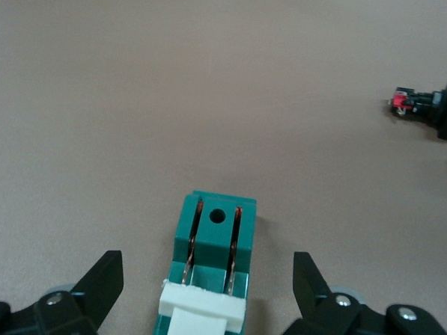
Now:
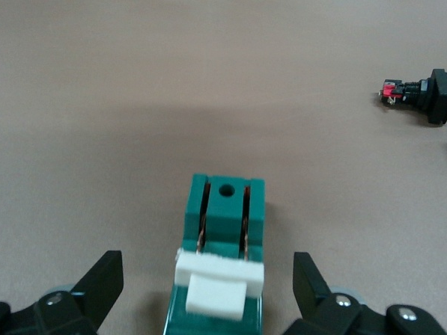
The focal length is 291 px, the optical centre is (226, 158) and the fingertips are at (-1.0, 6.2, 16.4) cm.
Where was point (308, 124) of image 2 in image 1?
[311, 132]
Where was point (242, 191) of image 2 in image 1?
[233, 215]
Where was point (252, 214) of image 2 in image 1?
[240, 243]
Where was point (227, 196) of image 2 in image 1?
[218, 222]
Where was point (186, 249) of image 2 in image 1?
[172, 279]
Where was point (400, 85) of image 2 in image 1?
[412, 95]
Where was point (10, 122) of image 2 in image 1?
[13, 116]
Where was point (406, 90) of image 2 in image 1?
[417, 101]
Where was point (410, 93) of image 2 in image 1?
[422, 105]
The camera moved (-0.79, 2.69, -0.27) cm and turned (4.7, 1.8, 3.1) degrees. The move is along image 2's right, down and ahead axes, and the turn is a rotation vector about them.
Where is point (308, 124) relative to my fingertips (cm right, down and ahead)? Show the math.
Same point in image 1: (311, 132)
Lens distortion: small
Corrected for the turn = (311, 132) rotated by (-4.7, -1.8, -3.1) degrees = (300, 152)
Disparity in y = 152 - 124 = 28 px
Pixels from centre = 152 - 158 = -6 px
Depth = (focal length * move down - pixels from centre * move ahead) / disparity = (291 * 2.69 - (-6) * (-0.27)) / 28 = (782.79 - 1.62) / 28 = 781.17 / 28 = 27.9 cm
Right of the camera = (x - centre x) * depth / focal length = (308 - 226) * 27.9 / 291 = 7.9 cm
Down from the camera = (y - centre y) * depth / focal length = (124 - 158) * 27.9 / 291 = -3.3 cm
From the fingertips = (right, down, depth) - fingertips = (7.9, -3.3, 27.9) - (-1.0, 6.2, 16.4) = (8.9, -9.5, 11.5) cm
Would the fingertips close on that exact spot? no
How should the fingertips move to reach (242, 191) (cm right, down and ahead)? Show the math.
Same point in image 1: (233, 215)
Lens distortion: small
Corrected for the turn = (233, 215) rotated by (-4.7, -1.8, -3.1) degrees = (228, 240)
Disparity in y = 240 - 191 = 49 px
Pixels from centre = 240 - 158 = 82 px
Depth = (focal length * move down - pixels from centre * move ahead) / disparity = (291 * 2.69 - 82 * (-0.27)) / 49 = (782.79 - (-22.14)) / 49 = 804.93 / 49 = 16.4 cm
Right of the camera = (x - centre x) * depth / focal length = (242 - 226) * 16.4 / 291 = 0.9 cm
Down from the camera = (y - centre y) * depth / focal length = (191 - 158) * 16.4 / 291 = 1.9 cm
From the fingertips = (right, down, depth) - fingertips = (0.9, 1.9, 16.4) - (-1.0, 6.2, 16.4) = (1.9, -4.3, 0.0) cm
Would the fingertips close on that exact spot? no
